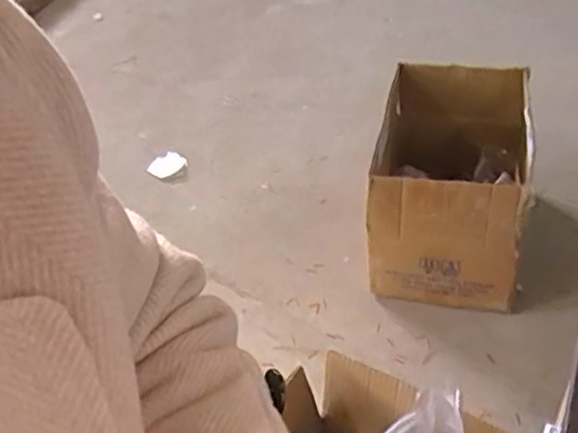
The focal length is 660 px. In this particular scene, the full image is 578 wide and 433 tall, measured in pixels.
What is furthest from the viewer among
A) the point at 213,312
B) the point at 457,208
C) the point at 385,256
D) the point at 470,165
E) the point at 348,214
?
the point at 348,214

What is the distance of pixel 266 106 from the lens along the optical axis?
186.6cm

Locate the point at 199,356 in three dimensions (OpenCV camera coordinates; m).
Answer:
(-0.047, 0.075, 0.352)

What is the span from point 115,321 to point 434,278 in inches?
39.98

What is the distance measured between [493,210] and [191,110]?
3.537ft

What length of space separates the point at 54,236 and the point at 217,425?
0.127 m

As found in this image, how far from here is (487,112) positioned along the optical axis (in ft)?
4.433

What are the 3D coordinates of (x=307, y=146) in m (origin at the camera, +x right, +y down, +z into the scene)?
(0.050, -0.184, 1.725)

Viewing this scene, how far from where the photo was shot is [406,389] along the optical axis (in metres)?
0.837

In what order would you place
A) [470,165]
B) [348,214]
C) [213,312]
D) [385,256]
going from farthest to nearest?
[348,214] → [470,165] → [385,256] → [213,312]

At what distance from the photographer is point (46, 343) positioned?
0.238m

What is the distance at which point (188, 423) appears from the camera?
31.4 centimetres

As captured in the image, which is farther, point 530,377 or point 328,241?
point 328,241

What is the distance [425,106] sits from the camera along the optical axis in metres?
1.408

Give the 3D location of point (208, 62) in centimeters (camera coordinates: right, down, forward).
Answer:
(-25.2, -48.2, 207.2)

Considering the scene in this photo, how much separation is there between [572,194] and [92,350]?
1.458m

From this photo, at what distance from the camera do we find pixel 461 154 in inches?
54.24

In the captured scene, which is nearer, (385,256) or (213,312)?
(213,312)

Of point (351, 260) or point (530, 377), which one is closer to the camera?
point (530, 377)

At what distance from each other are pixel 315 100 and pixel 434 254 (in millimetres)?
785

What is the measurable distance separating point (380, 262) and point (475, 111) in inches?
15.43

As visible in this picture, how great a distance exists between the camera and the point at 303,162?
168.0 cm

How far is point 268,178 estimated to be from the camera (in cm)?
159.3
